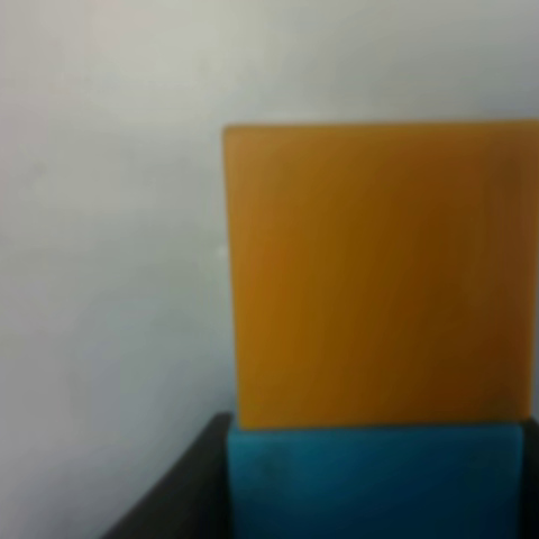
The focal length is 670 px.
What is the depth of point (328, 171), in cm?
9.3
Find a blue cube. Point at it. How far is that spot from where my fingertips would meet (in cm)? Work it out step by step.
Where the fingertips would meet: pixel (359, 447), depth ≈ 12.0 cm
Blue cube: pixel (376, 477), depth ≈ 10.3 cm
Ahead = object depth - fingertip depth = 10.3 - 12.0 = -1.7 cm
Right of the fingertips ≈ 0.2 cm
Down from the fingertips ≈ 0.0 cm
Distance = √(ahead² + right² + down²) = √((-1.7)² + 0.2² + 0.0²) = 1.7 cm
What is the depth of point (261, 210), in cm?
9.4
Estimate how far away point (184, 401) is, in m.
0.125
